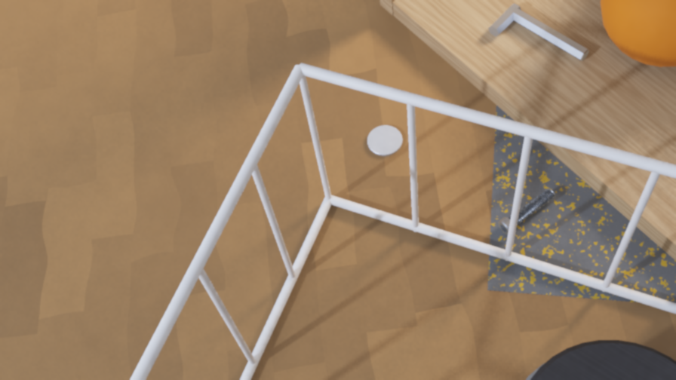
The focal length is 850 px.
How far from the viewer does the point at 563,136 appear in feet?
1.109

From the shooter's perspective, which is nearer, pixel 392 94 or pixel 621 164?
pixel 392 94

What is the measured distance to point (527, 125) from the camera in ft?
1.123

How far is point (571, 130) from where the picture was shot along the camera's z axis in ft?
1.536

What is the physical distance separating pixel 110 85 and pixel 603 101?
295 mm

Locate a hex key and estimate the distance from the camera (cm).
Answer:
(537, 29), 49.7 cm

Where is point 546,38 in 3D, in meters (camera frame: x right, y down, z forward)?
(0.121, -0.088, 0.496)

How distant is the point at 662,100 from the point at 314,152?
0.642ft

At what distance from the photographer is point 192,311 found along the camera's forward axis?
1.479ft

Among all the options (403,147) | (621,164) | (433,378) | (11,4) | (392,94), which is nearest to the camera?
(392,94)

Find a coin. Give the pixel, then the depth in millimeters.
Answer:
(385, 140), 489 millimeters

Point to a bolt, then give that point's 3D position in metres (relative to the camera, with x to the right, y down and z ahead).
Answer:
(527,209), at (0.101, 0.011, 0.453)

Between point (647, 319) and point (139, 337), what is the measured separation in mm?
259

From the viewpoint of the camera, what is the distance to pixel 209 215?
479mm

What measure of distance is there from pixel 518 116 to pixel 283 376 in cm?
19.5

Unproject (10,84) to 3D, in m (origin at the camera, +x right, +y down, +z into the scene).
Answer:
(-0.207, -0.067, 0.540)

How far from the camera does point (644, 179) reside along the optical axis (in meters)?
0.449

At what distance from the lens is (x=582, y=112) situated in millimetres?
473

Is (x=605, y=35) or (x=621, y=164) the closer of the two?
(x=621, y=164)

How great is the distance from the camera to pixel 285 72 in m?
0.523
